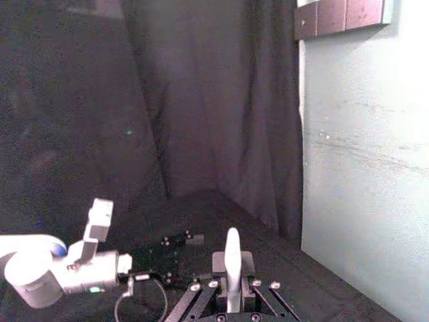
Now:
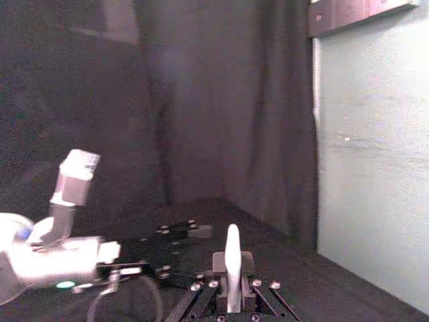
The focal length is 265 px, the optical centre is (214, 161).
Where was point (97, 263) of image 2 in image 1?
[117, 274]
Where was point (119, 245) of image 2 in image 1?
[131, 257]
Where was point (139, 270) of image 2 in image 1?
[148, 276]
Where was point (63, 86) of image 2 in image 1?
[66, 101]
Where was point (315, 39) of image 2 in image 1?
[300, 41]
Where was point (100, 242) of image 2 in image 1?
[117, 256]
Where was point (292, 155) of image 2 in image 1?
[279, 150]
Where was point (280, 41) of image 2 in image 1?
[267, 43]
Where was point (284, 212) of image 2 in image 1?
[272, 199]
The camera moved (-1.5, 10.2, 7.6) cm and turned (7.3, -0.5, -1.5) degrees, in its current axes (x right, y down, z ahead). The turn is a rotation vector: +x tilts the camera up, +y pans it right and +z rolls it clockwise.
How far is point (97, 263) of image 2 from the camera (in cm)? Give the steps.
Same point in image 1: (117, 274)
Lens distortion: small
Without the rotation = (117, 274) rotated by (-7.3, 0.5, 1.5) degrees = (110, 313)
Parallax in y = 313 − 263 = 50 px
Pixels from centre = 313 − 161 = 152 px
Depth = (focal length × move down − pixels from centre × move ahead) / parallax = (265 × 10.2 − 152 × 7.6) / 50 = (2703 − 1155.2) / 50 = 1547.8 / 50 = 31.0 cm
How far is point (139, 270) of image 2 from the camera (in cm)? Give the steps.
Same point in image 1: (148, 276)
Lens distortion: small
Without the rotation = (148, 276) rotated by (-7.3, 0.5, 1.5) degrees = (142, 316)
Parallax in y = 316 − 270 = 46 px
Pixels from centre = 316 − 161 = 155 px
Depth = (focal length × move down − pixels from centre × move ahead) / parallax = (265 × 10.2 − 155 × 7.6) / 46 = (2703 − 1178) / 46 = 1525 / 46 = 33.2 cm
